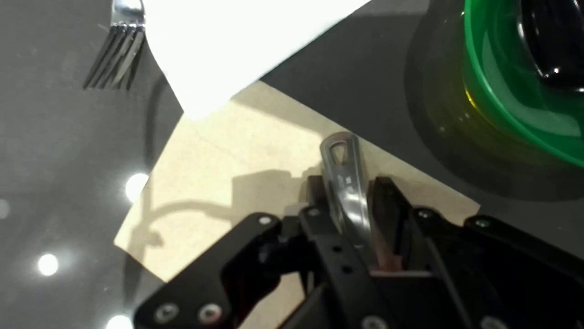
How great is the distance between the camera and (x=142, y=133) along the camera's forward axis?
21.7 centimetres

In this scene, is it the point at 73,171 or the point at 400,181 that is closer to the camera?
the point at 400,181

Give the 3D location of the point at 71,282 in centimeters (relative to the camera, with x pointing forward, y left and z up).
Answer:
(22.5, 14.8, -7.9)

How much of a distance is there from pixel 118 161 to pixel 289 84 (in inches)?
4.85

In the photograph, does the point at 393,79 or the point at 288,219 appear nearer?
the point at 288,219

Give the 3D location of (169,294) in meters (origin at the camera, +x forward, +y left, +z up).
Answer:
(0.085, 0.031, -0.033)

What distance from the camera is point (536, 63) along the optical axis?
0.148m

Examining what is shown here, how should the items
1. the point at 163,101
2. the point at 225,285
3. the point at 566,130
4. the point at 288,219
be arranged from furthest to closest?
the point at 163,101
the point at 566,130
the point at 288,219
the point at 225,285

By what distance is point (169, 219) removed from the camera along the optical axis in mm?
211

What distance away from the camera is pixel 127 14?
220mm

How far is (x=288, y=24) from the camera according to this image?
19.6cm

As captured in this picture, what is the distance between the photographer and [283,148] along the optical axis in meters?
0.195

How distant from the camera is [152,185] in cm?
21.4

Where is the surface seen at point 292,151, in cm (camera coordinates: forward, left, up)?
(19.4, 0.0, 0.8)

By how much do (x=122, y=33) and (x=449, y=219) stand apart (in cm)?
22.9

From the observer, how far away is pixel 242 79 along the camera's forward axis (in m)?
0.202

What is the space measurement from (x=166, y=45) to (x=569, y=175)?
23.4 centimetres

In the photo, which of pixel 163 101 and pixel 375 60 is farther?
pixel 163 101

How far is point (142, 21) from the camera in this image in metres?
0.218

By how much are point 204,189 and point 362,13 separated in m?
0.138

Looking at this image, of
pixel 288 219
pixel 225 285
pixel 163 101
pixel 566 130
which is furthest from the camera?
pixel 163 101

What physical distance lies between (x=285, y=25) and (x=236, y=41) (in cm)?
3.2

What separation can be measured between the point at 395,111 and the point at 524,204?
7.8 centimetres
